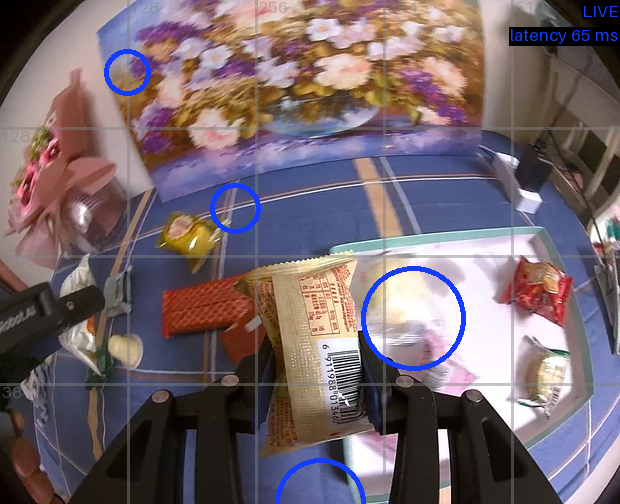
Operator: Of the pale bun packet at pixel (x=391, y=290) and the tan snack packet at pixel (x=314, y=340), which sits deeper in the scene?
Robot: In terms of distance to the camera, between the pale bun packet at pixel (x=391, y=290) and the tan snack packet at pixel (x=314, y=340) the larger belongs to the pale bun packet.
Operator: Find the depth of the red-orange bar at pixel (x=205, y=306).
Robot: The estimated depth of the red-orange bar at pixel (x=205, y=306) from the camera is 0.24 meters.
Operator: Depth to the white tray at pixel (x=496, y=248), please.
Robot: The distance between the camera and the white tray at pixel (x=496, y=248) comes out to 0.23 meters.
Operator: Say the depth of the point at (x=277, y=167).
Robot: The point at (x=277, y=167) has a depth from the camera of 0.35 meters.
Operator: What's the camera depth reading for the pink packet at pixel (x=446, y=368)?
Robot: The camera is separated from the pink packet at pixel (x=446, y=368) by 0.15 meters.
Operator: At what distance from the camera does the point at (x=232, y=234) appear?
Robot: The range from the camera to the point at (x=232, y=234) is 0.30 meters.
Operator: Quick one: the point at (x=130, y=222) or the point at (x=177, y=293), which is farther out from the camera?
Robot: In this photo, of the point at (x=177, y=293) and the point at (x=130, y=222), the more distant one is the point at (x=130, y=222).
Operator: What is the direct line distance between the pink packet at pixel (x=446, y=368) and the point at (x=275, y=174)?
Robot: The vector from the pink packet at pixel (x=446, y=368) to the point at (x=275, y=174) has a length of 0.34 meters.
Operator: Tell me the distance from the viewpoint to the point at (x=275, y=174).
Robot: The distance between the lens and the point at (x=275, y=174) is 0.35 meters.
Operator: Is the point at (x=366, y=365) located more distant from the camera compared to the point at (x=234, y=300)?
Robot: no
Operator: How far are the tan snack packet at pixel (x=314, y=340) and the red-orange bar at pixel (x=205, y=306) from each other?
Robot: A string stretched from the tan snack packet at pixel (x=314, y=340) to the red-orange bar at pixel (x=205, y=306) would measure 0.19 meters.
